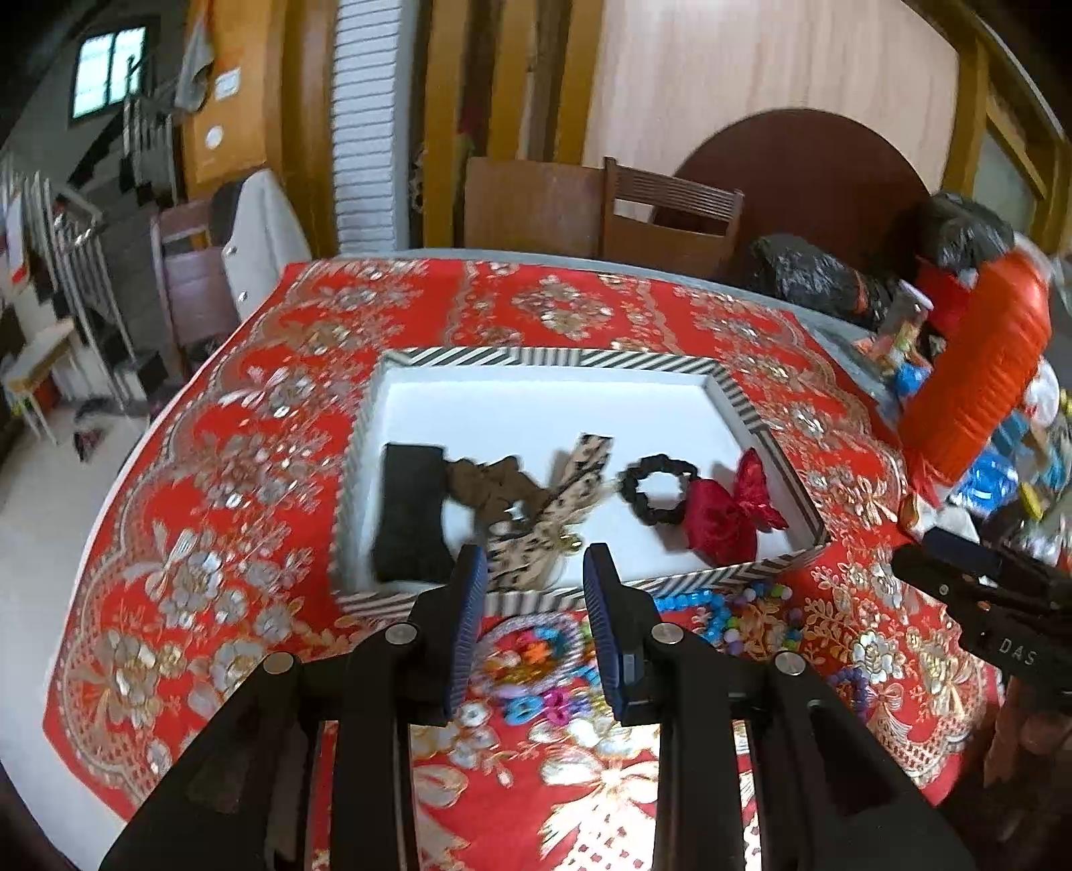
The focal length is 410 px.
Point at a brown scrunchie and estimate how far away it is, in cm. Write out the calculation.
Location: (489, 488)
Edges: (449, 494), (543, 488)
Span in the image = √((543 - 449)² + (494 - 488)²) = 94 px
Physical span ≈ 6.4 cm
Distance from the camera = focal length × physical span / span in the image = 410 × 6.4 / 94 = 27.9 cm
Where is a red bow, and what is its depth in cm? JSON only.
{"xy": [720, 524], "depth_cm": 25.6}
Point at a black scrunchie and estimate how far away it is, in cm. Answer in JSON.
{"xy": [649, 515], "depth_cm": 27.8}
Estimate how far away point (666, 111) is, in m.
0.830
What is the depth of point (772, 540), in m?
0.277
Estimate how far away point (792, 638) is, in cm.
22.1
